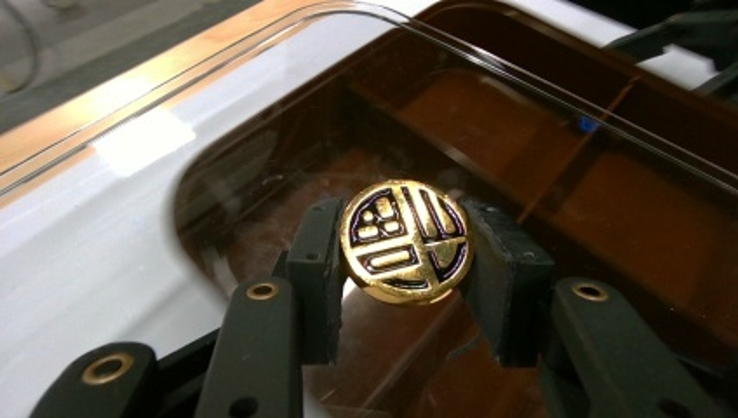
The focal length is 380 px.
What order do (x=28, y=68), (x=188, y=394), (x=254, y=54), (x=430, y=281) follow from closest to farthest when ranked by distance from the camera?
1. (x=188, y=394)
2. (x=430, y=281)
3. (x=254, y=54)
4. (x=28, y=68)

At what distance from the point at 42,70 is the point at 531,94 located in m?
1.455

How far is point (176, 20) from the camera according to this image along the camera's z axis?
50.90 inches

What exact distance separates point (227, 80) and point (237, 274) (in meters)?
0.171

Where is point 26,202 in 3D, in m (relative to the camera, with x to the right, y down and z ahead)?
(-0.212, -0.004, 0.232)

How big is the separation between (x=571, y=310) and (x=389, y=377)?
0.460 feet

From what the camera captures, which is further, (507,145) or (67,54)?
(67,54)

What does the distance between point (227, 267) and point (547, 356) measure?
178 mm

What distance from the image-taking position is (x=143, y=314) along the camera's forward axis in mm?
198

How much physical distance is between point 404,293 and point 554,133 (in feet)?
0.781

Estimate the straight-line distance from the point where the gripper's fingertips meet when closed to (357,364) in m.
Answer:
0.103

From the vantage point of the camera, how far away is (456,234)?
92 mm

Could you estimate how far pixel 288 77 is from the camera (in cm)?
30.1

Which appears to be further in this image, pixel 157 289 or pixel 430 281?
pixel 157 289

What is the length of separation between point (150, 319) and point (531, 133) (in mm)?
268

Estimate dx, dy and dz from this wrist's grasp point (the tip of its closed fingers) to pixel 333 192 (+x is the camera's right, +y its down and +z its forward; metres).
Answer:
(-0.032, -0.018, 0.124)

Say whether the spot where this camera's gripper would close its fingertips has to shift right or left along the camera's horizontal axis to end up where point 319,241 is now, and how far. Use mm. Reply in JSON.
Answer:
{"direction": "left", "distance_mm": 20}

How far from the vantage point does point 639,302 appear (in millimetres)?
181

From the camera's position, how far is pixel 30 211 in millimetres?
229

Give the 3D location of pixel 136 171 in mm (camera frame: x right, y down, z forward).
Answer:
(-153, -25, 247)

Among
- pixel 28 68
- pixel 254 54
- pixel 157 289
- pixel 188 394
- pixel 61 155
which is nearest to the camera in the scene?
pixel 188 394

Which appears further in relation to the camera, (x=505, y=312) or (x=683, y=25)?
(x=683, y=25)

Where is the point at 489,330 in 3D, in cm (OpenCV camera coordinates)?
(2.6, 2.6, 8.2)

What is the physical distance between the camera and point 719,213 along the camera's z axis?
0.239 meters

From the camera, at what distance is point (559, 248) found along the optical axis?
192 millimetres

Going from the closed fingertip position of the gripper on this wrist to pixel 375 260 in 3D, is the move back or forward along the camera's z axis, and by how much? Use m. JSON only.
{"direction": "back", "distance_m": 0.026}

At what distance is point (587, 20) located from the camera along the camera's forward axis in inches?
14.53
